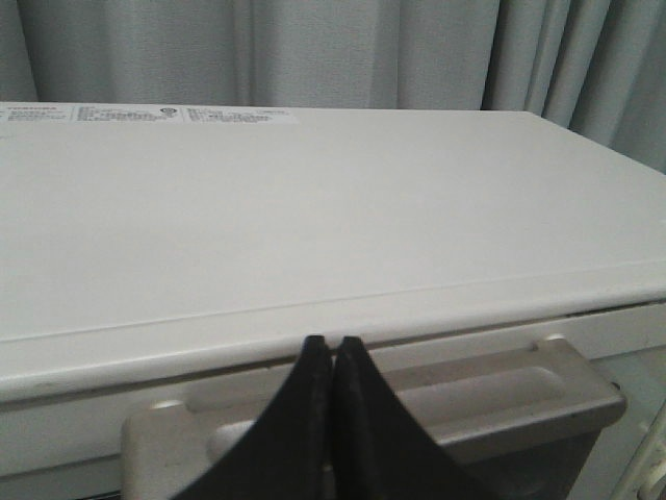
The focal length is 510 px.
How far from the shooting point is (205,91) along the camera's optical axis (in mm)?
393

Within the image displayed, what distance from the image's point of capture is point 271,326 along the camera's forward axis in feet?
0.431

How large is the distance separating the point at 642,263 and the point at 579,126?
418 mm

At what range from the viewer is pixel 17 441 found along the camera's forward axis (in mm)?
114

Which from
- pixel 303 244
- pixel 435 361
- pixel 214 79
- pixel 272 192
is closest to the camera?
pixel 435 361

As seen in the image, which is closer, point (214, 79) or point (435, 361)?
point (435, 361)

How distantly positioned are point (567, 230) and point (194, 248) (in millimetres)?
143

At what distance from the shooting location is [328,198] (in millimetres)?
206

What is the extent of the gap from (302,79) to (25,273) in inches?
11.77

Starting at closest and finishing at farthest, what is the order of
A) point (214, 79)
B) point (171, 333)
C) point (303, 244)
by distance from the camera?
point (171, 333) < point (303, 244) < point (214, 79)

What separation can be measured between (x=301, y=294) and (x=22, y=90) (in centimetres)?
30.3

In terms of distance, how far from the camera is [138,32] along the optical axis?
350 mm

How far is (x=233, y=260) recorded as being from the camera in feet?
0.516

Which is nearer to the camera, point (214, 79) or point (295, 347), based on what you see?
point (295, 347)

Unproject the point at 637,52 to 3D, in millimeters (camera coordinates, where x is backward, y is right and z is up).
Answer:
(-513, 303, 174)

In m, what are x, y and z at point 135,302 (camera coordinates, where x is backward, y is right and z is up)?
(-0.134, -0.052, -0.020)

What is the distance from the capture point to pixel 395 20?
40.0 centimetres

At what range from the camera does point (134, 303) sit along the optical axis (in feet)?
0.437

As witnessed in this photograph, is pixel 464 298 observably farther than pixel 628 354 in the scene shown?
No

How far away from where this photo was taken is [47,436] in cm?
11.7

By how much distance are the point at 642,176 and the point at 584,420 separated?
182 mm

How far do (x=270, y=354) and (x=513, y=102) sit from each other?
1.414 ft

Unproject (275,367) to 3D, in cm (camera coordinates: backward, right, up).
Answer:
(-13.0, -1.5, -3.6)
